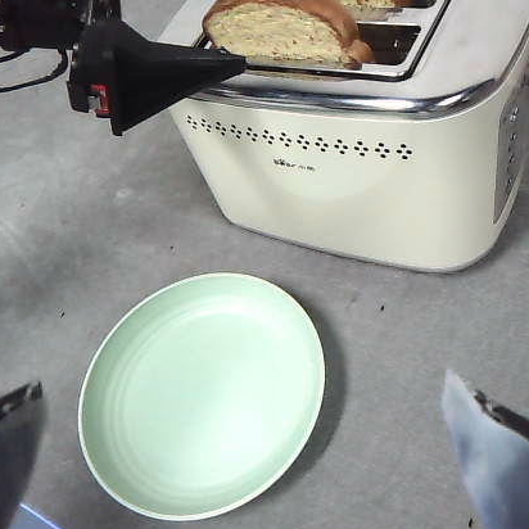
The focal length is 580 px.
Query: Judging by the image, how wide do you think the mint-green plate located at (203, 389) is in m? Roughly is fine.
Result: About 0.20 meters.
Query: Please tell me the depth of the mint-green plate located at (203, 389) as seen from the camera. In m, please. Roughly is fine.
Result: About 0.46 meters.
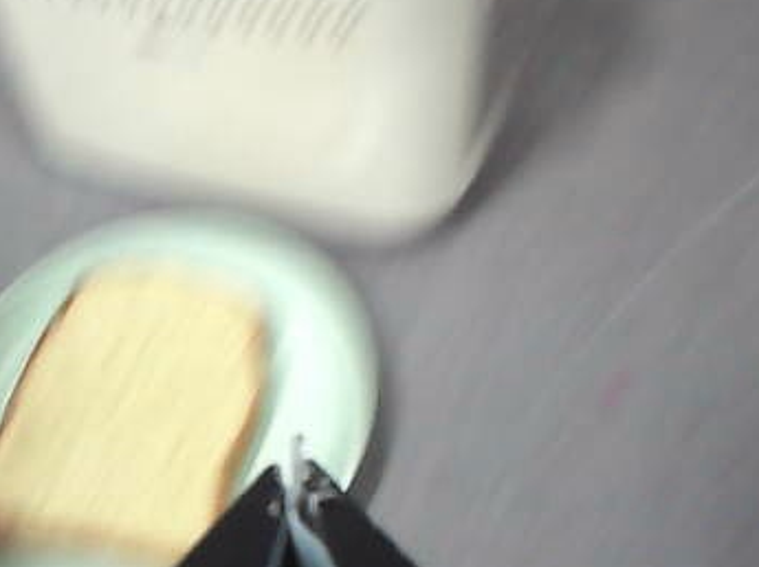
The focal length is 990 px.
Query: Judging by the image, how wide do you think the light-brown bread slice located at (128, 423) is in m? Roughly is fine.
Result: About 0.11 meters.
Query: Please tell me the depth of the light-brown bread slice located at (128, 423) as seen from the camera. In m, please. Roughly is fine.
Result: About 0.44 meters.
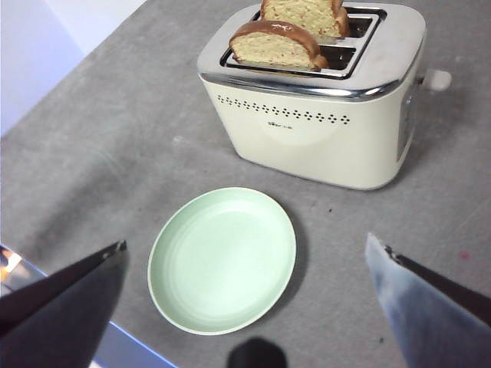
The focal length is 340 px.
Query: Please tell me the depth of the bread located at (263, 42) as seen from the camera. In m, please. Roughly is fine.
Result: About 0.37 meters.
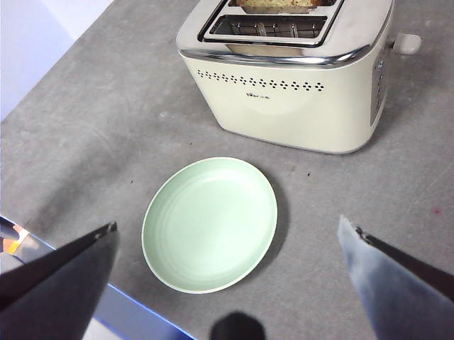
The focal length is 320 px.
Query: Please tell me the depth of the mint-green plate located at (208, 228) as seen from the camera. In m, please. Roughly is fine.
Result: About 0.46 meters.
